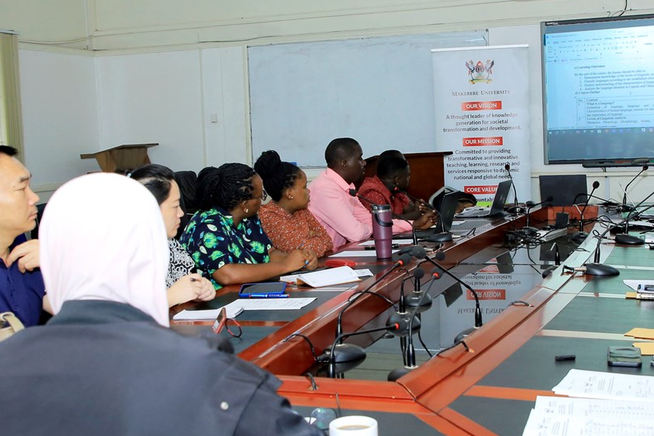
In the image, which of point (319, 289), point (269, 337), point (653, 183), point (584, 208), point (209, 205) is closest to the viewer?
point (269, 337)

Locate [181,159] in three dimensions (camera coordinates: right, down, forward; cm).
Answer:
(-145, -58, 877)

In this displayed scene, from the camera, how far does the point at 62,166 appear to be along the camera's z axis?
8.53m

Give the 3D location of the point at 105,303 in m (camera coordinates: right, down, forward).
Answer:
(-0.28, 0.11, 1.11)

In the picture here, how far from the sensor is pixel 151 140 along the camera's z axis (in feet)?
29.0

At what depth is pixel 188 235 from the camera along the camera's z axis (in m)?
3.61

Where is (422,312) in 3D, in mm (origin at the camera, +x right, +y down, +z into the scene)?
(336, 332, 3008)

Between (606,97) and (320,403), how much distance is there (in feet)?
19.7

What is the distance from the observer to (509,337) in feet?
7.83

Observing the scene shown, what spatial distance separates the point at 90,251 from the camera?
3.71 feet

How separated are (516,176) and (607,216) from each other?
5.07 feet

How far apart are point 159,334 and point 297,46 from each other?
730cm

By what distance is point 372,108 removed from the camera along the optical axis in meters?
7.93

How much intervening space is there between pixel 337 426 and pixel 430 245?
2.92 m

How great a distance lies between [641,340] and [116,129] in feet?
24.4

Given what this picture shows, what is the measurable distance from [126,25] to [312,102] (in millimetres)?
2147

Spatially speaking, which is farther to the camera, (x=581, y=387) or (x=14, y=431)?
(x=581, y=387)

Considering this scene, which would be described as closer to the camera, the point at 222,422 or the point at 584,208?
the point at 222,422

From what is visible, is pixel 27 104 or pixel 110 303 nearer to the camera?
pixel 110 303

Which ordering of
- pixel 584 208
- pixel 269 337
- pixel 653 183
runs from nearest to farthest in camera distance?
pixel 269 337 < pixel 584 208 < pixel 653 183

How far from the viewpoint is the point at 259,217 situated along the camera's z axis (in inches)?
166

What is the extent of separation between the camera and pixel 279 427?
3.44ft

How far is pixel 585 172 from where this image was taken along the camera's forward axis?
7.29m
